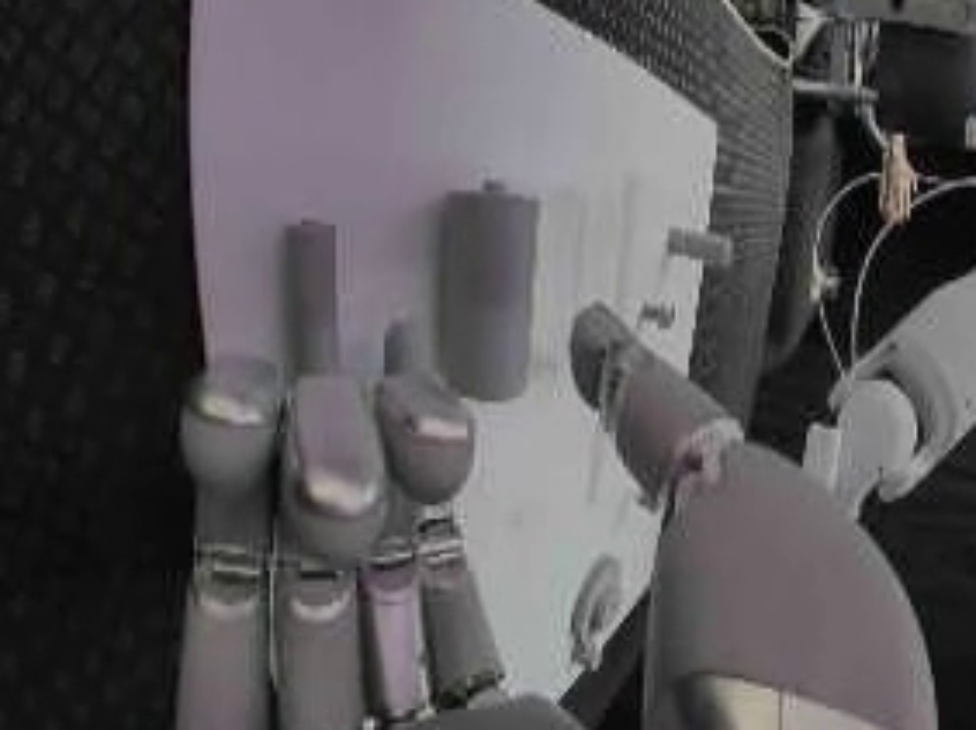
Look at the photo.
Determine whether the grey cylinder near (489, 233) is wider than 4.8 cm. Nope.
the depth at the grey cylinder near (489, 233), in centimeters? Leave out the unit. 14.6
